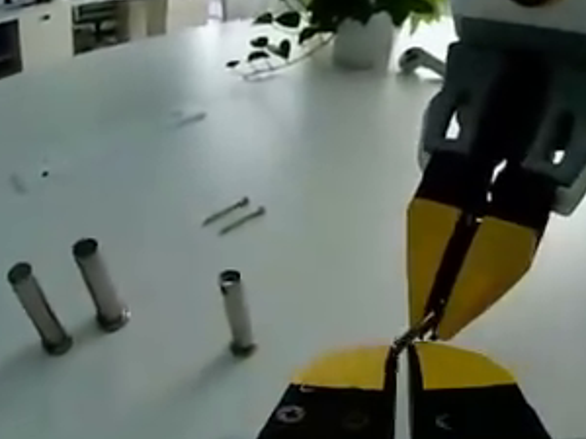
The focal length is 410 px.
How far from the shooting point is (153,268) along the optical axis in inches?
12.83

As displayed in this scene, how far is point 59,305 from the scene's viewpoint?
284 mm

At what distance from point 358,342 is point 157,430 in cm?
14.5

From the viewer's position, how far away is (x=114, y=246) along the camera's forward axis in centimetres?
34.5

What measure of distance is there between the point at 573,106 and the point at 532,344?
19.0 cm

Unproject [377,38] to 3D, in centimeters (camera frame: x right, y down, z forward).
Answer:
(16.8, -38.0, 79.3)

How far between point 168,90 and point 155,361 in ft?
1.803

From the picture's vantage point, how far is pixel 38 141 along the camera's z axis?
51.3 centimetres

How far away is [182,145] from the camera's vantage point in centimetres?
50.7

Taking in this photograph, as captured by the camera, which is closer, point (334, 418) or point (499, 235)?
point (334, 418)

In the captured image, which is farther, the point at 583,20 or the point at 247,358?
the point at 247,358

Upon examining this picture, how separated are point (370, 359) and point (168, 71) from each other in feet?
2.675

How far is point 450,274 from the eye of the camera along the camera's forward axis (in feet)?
0.456

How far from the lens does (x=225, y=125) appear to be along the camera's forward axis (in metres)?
0.556

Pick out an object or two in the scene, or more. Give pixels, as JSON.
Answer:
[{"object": "cotter pin", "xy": [415, 334]}]

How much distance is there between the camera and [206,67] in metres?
0.811

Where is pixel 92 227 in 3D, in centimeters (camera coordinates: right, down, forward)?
(-19.4, 1.3, 36.5)

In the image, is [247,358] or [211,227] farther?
[211,227]
